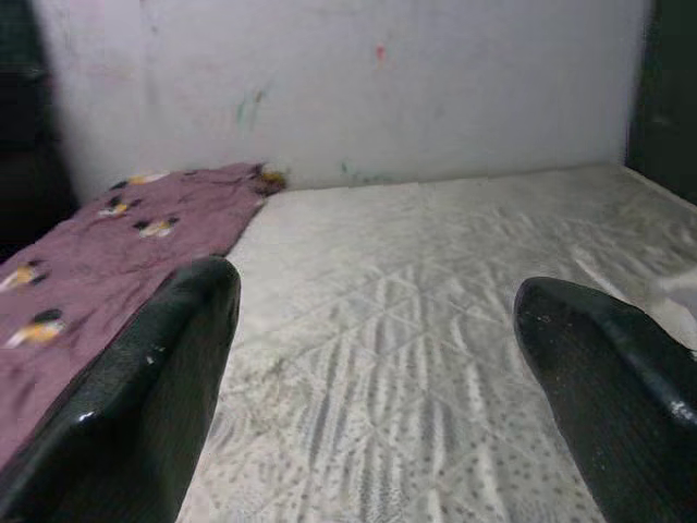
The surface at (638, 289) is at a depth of 76.9 centimetres.
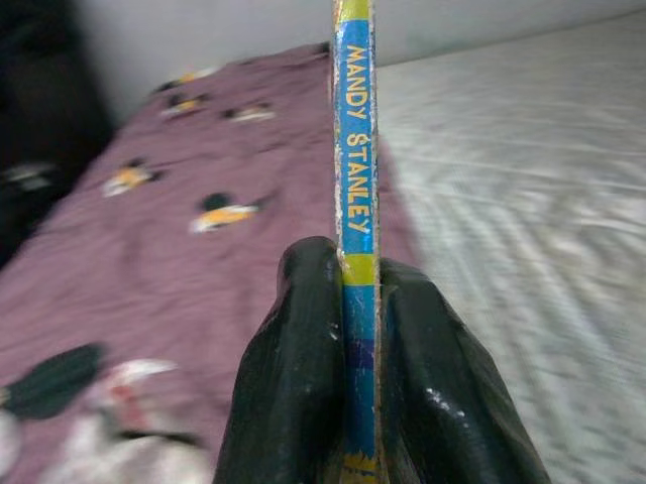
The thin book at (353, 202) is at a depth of 8.4 centimetres.
